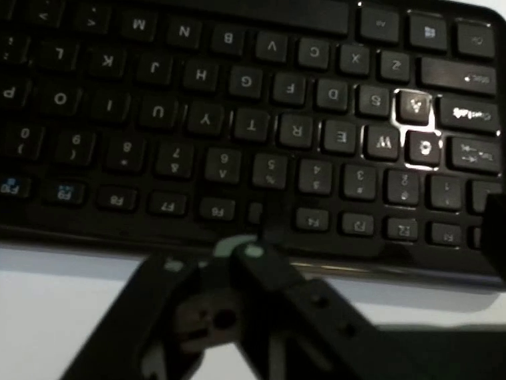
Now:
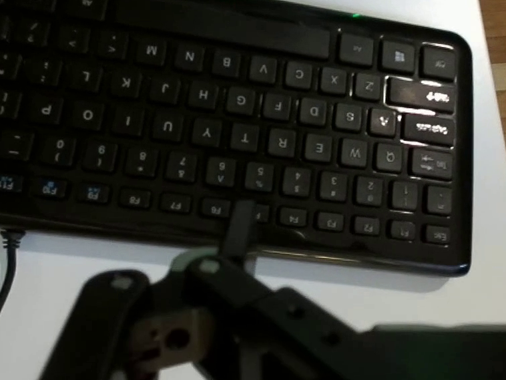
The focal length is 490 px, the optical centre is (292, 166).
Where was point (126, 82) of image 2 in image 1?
[108, 60]
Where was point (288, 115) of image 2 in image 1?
[302, 99]
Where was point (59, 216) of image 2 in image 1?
[22, 221]
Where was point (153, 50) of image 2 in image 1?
[140, 24]
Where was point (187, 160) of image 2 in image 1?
[182, 152]
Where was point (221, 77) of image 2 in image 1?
[222, 55]
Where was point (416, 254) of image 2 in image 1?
[463, 264]
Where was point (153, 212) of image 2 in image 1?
[139, 216]
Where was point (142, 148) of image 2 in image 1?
[126, 138]
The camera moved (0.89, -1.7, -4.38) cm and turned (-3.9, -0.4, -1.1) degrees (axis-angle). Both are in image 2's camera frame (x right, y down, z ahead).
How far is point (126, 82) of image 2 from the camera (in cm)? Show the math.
Same point in image 1: (108, 60)
Lens distortion: small
Corrected for the turn = (108, 60) rotated by (3.9, 0.4, 1.1) degrees = (111, 21)
Shift in y = 21 − 82 = -61 px
Pixels from centre = 21 − 166 = -145 px
Depth = (focal length × move down − pixels from centre × move ahead) / shift = (490 × (-1.7) − (-145) × (-4.38)) / (-61) = (-833 − 635.1) / (-61) = -1468.1 / (-61) = 24.1 cm
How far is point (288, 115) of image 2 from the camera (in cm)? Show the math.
Same point in image 1: (302, 99)
Lens distortion: small
Corrected for the turn = (302, 99) rotated by (3.9, 0.4, 1.1) degrees = (307, 65)
Shift in y = 65 − 115 = -50 px
Pixels from centre = 65 − 166 = -101 px
Depth = (focal length × move down − pixels from centre × move ahead) / shift = (490 × (-1.7) − (-101) × (-4.38)) / (-50) = (-833 − 442.38) / (-50) = -1275.38 / (-50) = 25.5 cm
